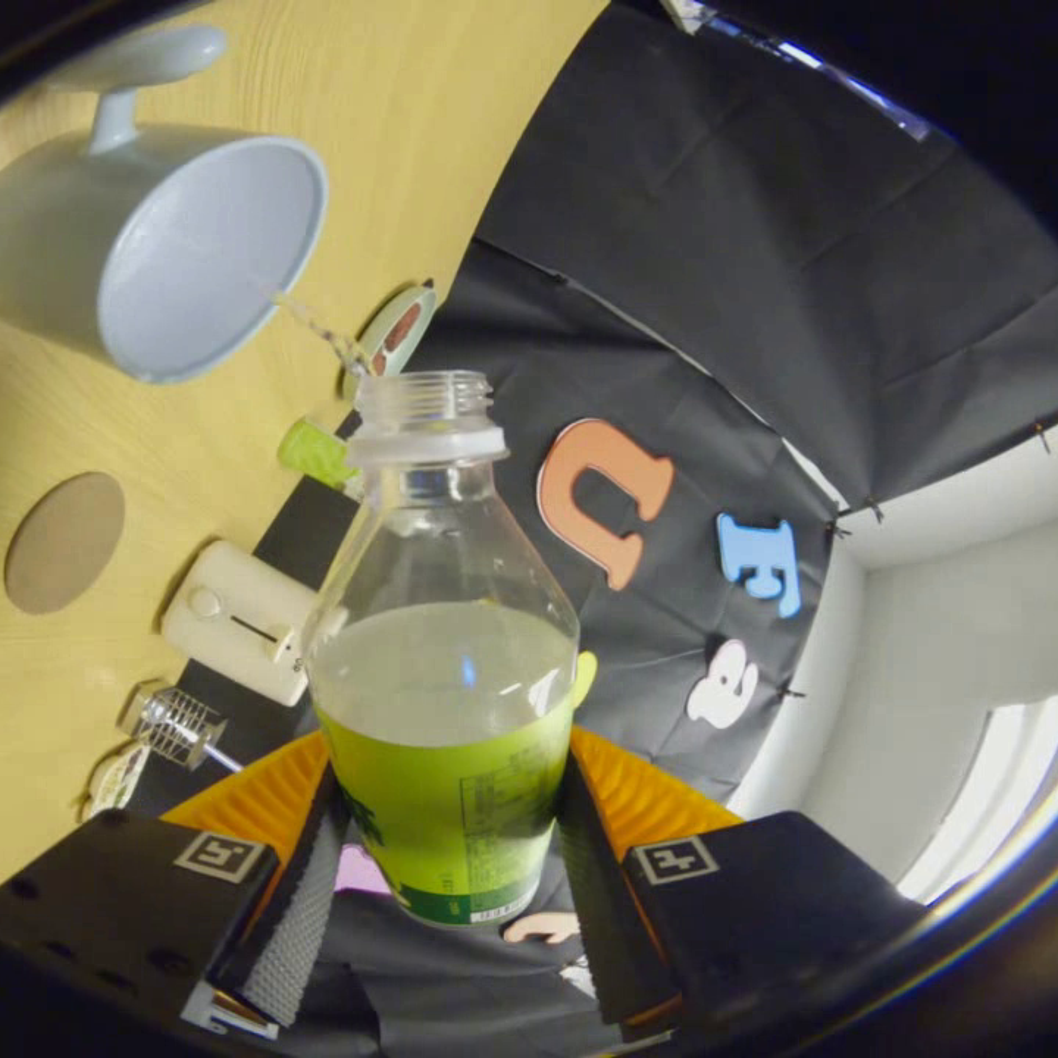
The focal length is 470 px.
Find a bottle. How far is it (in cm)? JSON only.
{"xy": [443, 619], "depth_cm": 9.5}
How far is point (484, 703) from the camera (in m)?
0.091
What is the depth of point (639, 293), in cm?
81.4
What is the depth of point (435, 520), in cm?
10.1
